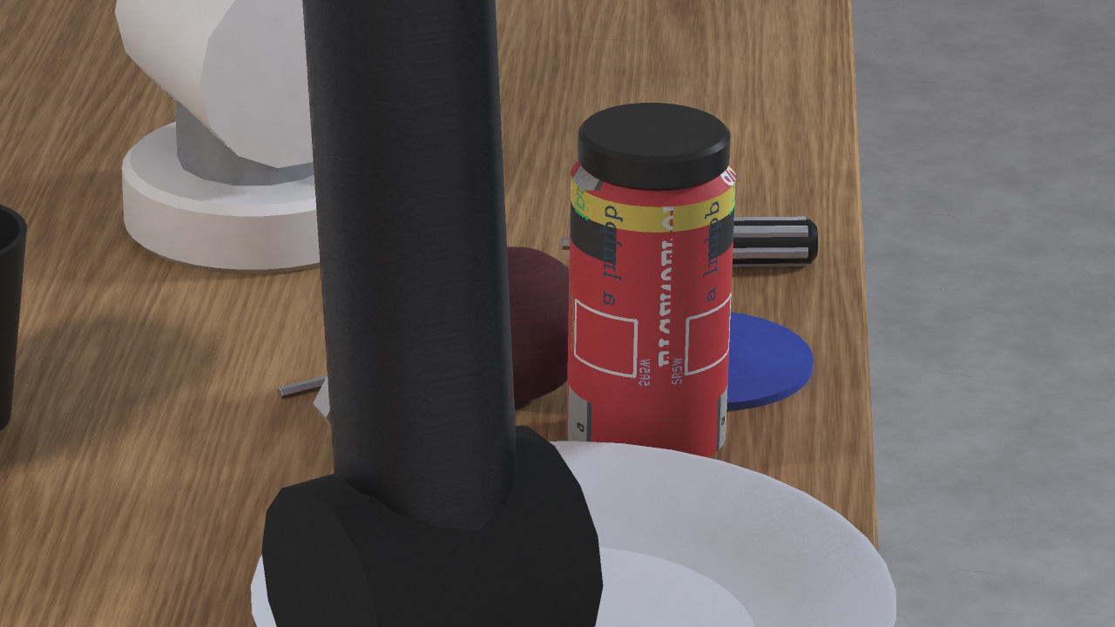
Please report how much more distance separates the camera from point 919,161 than from the jar at 651,279. Measure in m. Just the number.
2.15

Which is further into the scene, point 712,605 or point 557,207?
point 557,207

Work out how far point 794,486 is from the camera's viewpoint. Measure in m. Just the number.
1.46

How far away does point 130,309 sit from the point where this was shot? Measure in m. Just the number.
1.60

Please give distance of the jar at 651,279 from point 610,218. Measure in m. Just the number.
0.03

What distance separates point 535,337 from the camera? Measure in m. Just the number.
1.49

i need the depth for point 610,218
Measure in m. Just the number.
1.41

Point 794,486 is how far from point 712,605? Measure in m. Just the number.
0.11

